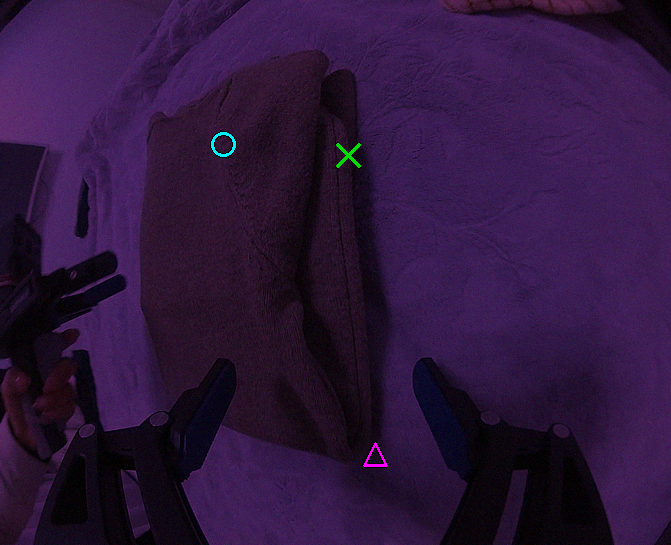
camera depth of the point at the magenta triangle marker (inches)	5.0
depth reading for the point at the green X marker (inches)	5.0
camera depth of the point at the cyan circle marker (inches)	5.4
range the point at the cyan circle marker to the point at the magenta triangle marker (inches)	7.6
